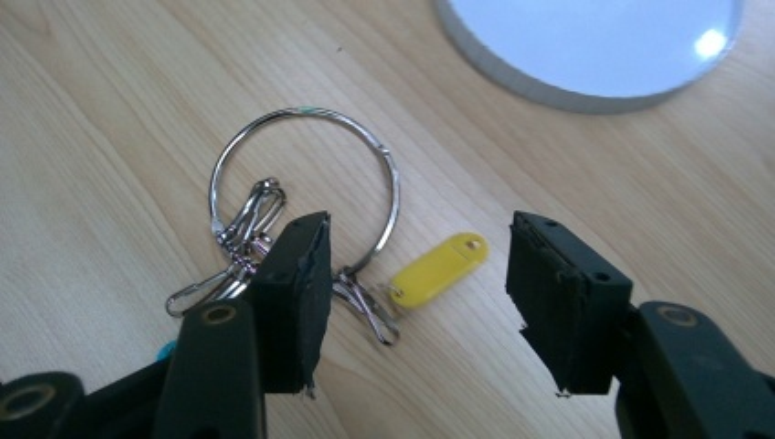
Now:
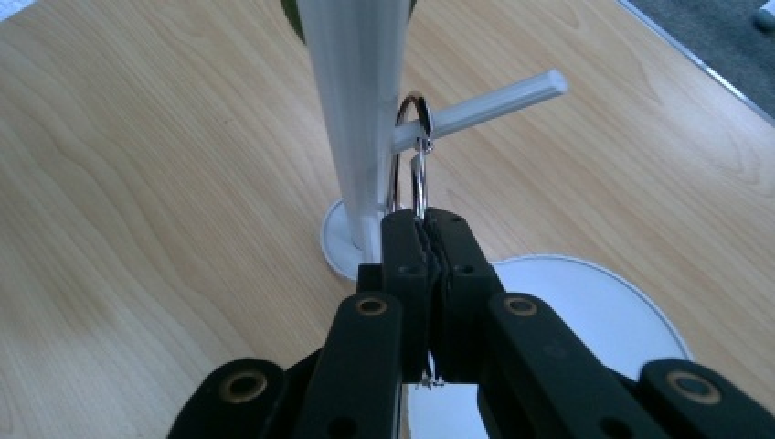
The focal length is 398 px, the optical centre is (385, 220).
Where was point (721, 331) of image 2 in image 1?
out of view
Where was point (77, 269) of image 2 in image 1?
out of view
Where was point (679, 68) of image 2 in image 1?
out of view
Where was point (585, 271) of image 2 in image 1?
out of view
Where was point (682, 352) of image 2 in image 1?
out of view
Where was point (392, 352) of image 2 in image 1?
on the gripper
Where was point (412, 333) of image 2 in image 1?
on the gripper
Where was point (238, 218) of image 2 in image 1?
out of view
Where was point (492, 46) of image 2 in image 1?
out of view
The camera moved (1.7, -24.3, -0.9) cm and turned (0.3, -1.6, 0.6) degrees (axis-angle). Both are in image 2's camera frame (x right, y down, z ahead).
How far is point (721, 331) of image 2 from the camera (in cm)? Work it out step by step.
In image 1: out of view, so can't triangulate
Depth by eye ~ 24.5 cm
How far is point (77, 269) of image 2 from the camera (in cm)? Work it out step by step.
In image 1: out of view, so can't triangulate
Depth by eye ~ 25.0 cm
